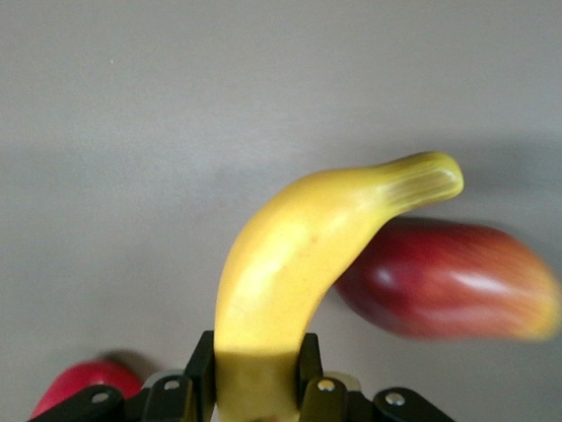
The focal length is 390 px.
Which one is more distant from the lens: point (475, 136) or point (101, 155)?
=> point (101, 155)
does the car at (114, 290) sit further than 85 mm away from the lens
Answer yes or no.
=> not in this picture
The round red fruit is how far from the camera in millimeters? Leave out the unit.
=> 260
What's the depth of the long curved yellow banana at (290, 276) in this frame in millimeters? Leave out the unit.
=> 126
